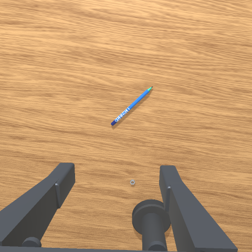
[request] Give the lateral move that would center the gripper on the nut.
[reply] That's 0.005 m to the right.
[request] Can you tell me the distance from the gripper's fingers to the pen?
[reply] Looks like 0.273 m.
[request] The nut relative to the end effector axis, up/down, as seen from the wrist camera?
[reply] Looks like 0.164 m down.
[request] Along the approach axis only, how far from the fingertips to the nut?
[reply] 0.287 m or so.
